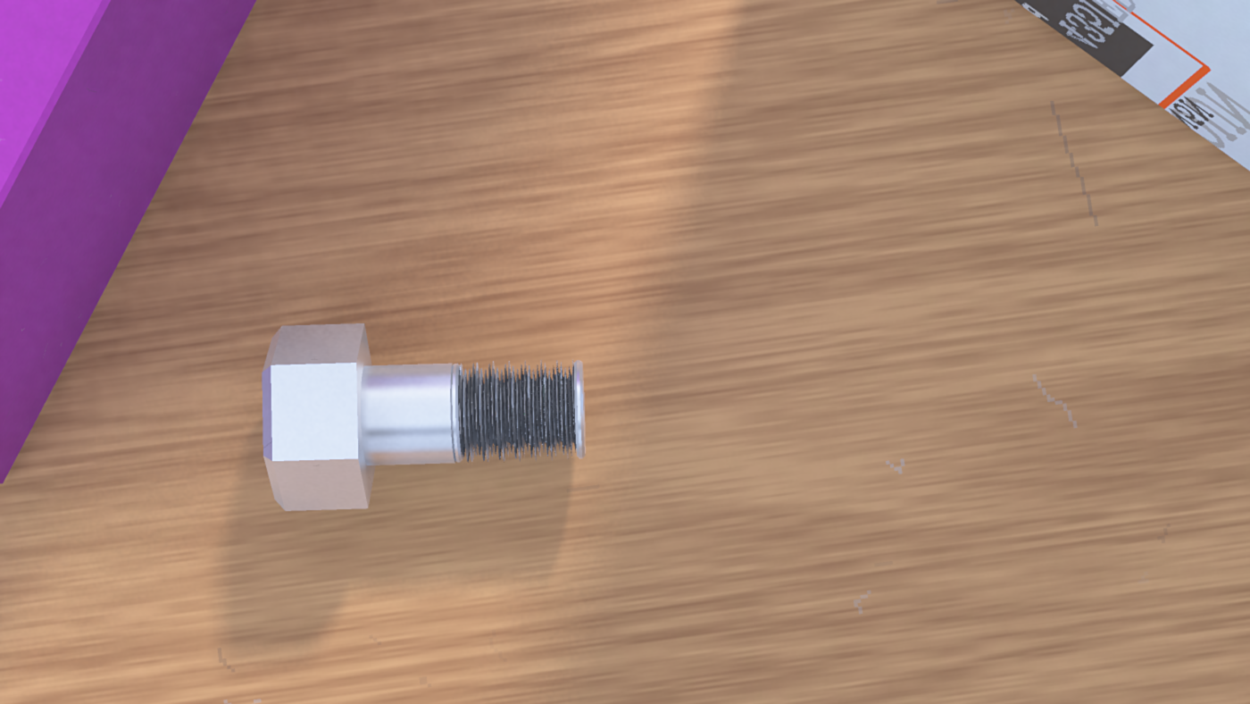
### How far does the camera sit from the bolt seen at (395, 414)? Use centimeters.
Depth: 36.1 centimetres.

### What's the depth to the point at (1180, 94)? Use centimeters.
Its depth is about 37.2 centimetres.

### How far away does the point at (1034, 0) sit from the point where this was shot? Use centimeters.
It's about 37.9 centimetres away.

